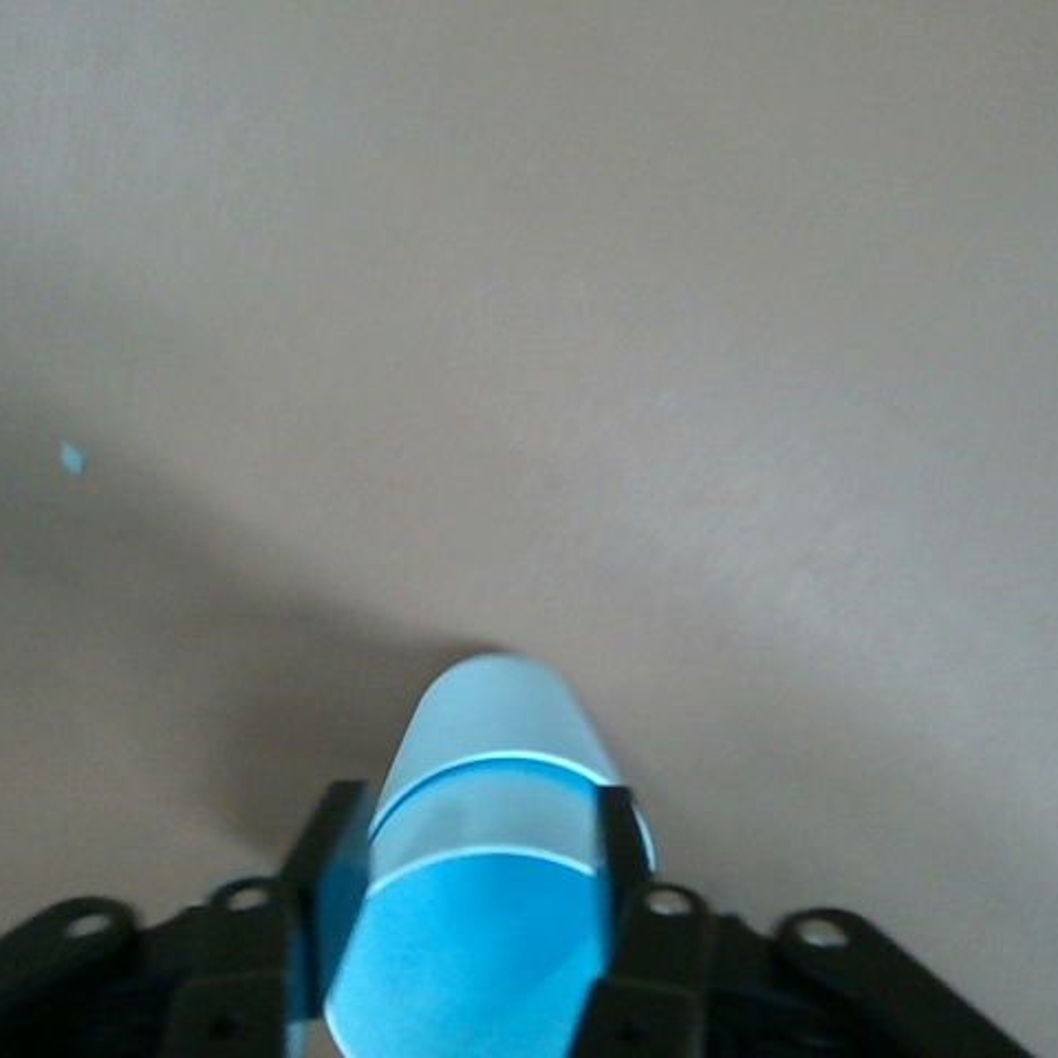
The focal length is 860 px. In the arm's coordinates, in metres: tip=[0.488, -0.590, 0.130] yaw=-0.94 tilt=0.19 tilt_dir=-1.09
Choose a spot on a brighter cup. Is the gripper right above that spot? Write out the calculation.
Brighter cup: pixel (481, 979)
Where the gripper would land: (478, 857)
Gap right in the picture ≈ 0.000 m
Gap up in the picture ≈ -0.022 m
Picture right, in the arm's axes = (cos(yaw), sin(yaw)) = (cos(-0.94), sin(-0.94)) = (0.590, -0.808)
Picture up, in the arm's axes = (-sin(yaw), cos(yaw)) = (0.808, 0.590)
Move = gap right × picture right + gap up × picture up = 0.000 × (0.590, -0.808) + (-0.022) × (0.808, 0.590) = (-0.018, -0.013) m
New position = tip + move = (0.488, -0.590) + (-0.018, -0.013) = (0.470, -0.603) m
Length of the move = √((-0.018)² + (-0.013)²) = 0.022 m
Lined up (within 0.02 m)? 0.022 ≥ 0.02, so no
